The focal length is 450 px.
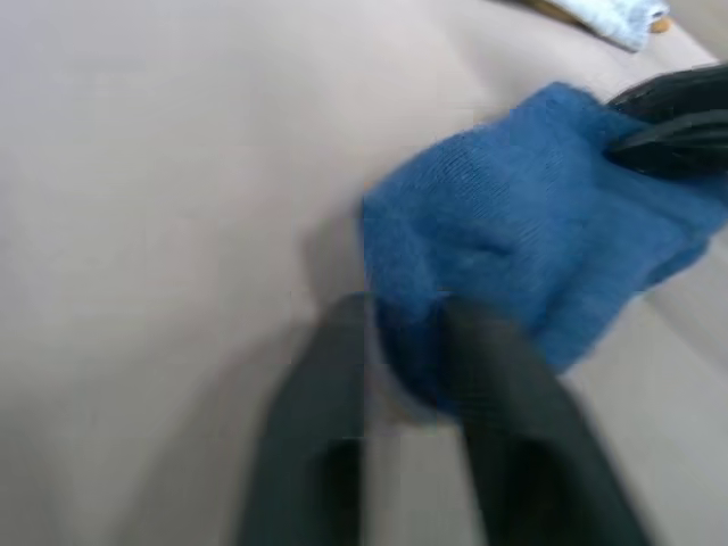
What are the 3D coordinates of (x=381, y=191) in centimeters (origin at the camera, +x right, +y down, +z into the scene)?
(0.5, -2.2, 11.4)

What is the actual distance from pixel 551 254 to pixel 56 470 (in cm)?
12.0

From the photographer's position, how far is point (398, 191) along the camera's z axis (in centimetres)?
11.4

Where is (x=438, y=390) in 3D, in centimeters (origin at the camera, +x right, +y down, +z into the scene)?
(1.6, 2.4, 9.5)

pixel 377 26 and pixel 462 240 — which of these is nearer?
pixel 462 240

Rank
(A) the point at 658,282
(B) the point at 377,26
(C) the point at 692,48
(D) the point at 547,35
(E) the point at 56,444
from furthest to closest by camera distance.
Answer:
(C) the point at 692,48 > (D) the point at 547,35 > (B) the point at 377,26 > (A) the point at 658,282 > (E) the point at 56,444

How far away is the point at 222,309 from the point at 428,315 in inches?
1.85

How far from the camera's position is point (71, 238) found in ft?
0.33

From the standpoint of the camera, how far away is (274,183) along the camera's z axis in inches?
5.11

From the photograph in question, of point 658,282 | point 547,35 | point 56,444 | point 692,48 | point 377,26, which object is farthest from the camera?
point 692,48

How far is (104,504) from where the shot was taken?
0.254 feet

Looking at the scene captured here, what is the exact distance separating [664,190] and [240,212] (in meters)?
0.15

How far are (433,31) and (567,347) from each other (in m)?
0.18

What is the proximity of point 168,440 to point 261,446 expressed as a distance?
3.3 centimetres

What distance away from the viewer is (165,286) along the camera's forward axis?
0.10 meters

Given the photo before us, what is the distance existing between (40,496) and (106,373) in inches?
0.90

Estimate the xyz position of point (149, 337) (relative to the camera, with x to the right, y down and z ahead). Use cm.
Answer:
(-4.6, 1.3, 9.5)

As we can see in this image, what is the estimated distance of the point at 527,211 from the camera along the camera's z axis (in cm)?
12.2

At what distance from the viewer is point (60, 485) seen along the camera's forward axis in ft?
0.25

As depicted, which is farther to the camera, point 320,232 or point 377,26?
point 377,26

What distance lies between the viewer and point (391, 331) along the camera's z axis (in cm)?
9.8

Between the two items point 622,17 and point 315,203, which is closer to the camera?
point 315,203

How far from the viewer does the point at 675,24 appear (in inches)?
14.67
